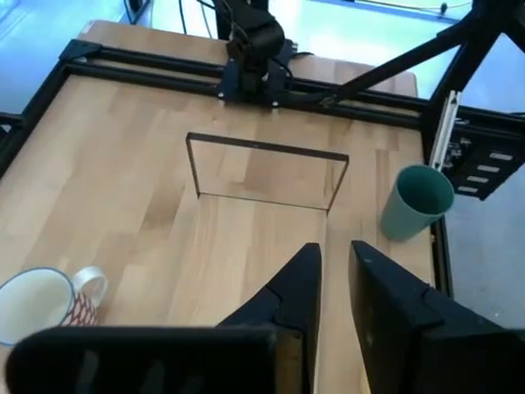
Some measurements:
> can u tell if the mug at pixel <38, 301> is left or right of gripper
left
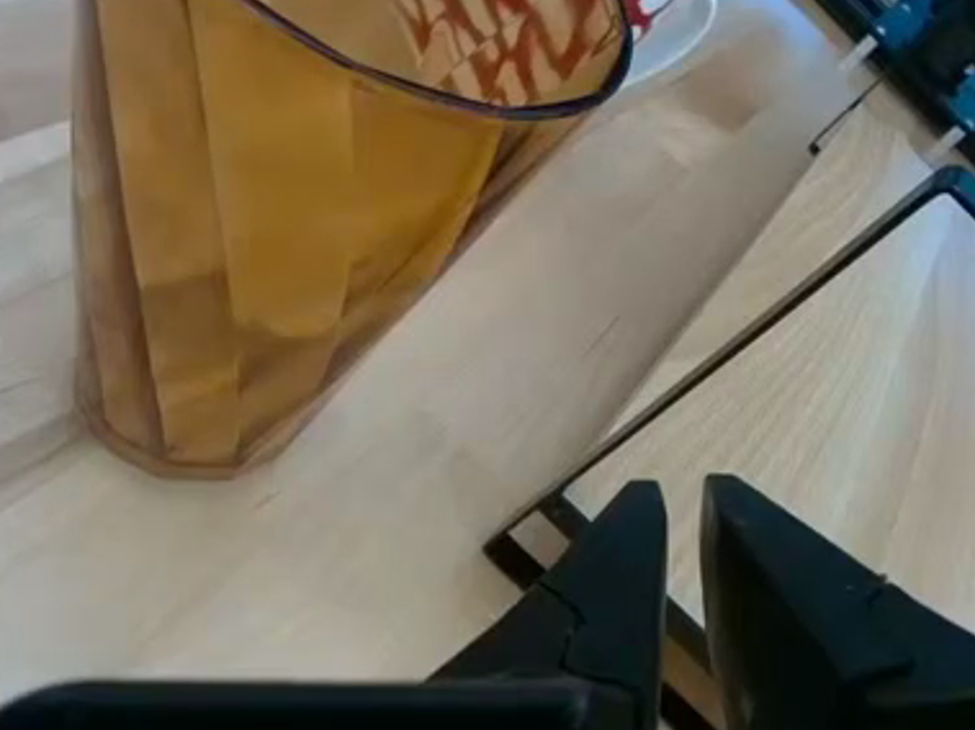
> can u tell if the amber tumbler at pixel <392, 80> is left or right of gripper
left
